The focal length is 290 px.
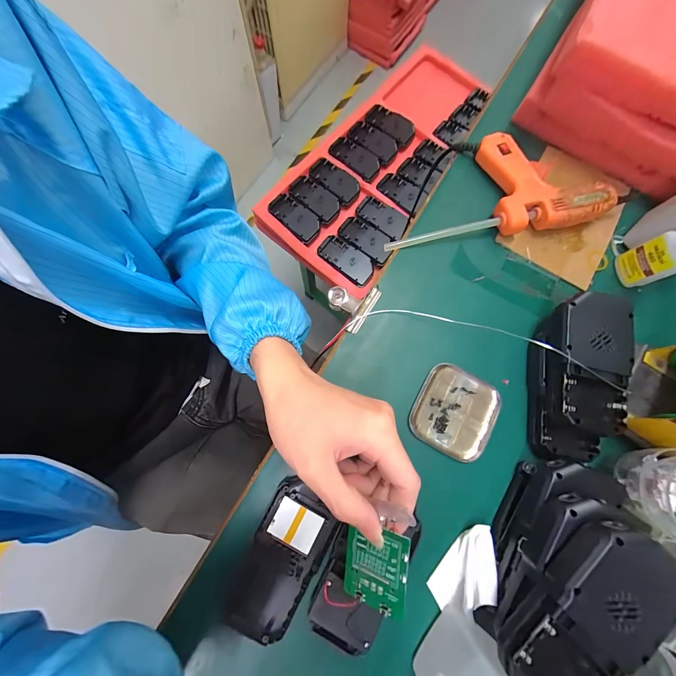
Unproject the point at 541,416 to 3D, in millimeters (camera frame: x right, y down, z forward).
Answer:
(175, 67, 247)

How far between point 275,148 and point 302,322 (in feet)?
3.859

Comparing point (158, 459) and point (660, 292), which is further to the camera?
point (158, 459)

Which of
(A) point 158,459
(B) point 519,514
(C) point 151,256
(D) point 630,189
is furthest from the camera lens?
(A) point 158,459

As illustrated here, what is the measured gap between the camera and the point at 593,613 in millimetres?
165

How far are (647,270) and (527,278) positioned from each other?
0.327 feet

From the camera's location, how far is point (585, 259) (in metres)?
0.294

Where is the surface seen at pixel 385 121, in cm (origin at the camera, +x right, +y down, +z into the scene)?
(10.6, -48.4, 64.2)

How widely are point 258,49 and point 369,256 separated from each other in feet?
2.973

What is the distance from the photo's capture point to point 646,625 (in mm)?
164

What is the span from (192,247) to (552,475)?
37.2 cm

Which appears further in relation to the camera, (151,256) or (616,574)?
(151,256)

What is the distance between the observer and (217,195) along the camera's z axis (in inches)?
12.35

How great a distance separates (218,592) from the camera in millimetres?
222

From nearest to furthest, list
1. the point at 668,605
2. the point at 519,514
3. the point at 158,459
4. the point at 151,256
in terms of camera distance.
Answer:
the point at 668,605
the point at 519,514
the point at 151,256
the point at 158,459

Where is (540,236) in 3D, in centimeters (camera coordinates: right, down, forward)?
(21.1, -10.5, 29.9)

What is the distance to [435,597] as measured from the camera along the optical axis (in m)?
0.228

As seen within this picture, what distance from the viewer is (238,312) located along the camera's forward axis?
0.241 m

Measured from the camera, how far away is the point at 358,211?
0.588 metres

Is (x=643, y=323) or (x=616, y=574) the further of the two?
(x=643, y=323)

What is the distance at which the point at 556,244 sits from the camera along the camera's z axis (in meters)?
0.297

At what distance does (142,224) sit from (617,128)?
451mm

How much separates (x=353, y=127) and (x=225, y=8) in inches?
18.36
